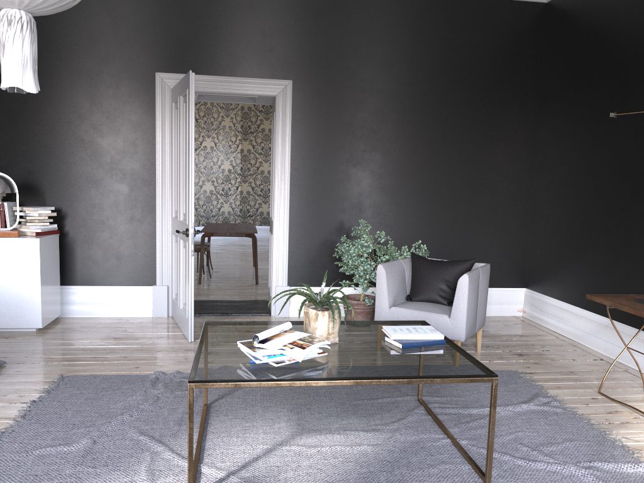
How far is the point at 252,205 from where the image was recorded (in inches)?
588

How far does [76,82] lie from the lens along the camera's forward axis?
18.3 feet

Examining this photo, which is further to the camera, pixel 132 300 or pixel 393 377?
pixel 132 300

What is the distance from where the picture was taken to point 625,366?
4.71 m

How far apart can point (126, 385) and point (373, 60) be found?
13.5 feet

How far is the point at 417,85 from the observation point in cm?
607

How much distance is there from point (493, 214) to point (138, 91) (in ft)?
13.4

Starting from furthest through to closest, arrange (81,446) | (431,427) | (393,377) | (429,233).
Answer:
1. (429,233)
2. (431,427)
3. (81,446)
4. (393,377)

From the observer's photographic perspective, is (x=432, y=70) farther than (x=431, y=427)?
Yes

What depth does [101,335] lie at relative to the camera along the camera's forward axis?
16.9 feet

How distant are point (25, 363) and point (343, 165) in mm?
3562

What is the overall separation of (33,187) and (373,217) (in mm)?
3544

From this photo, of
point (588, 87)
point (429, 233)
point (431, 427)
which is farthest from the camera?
point (429, 233)

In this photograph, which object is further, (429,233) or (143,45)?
(429,233)

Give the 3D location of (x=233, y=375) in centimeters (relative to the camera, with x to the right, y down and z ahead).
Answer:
(-41, 56, 254)

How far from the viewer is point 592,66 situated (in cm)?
534

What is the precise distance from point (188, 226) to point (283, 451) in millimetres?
2501

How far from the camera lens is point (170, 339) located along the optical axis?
201 inches

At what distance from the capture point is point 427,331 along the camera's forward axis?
3222 millimetres

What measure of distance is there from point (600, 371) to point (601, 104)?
8.07 feet

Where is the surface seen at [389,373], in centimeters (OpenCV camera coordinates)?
(32, 57, 264)

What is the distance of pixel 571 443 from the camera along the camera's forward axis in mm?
3216

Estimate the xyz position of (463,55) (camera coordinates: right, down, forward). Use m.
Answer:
(1.54, -2.15, 6.10)
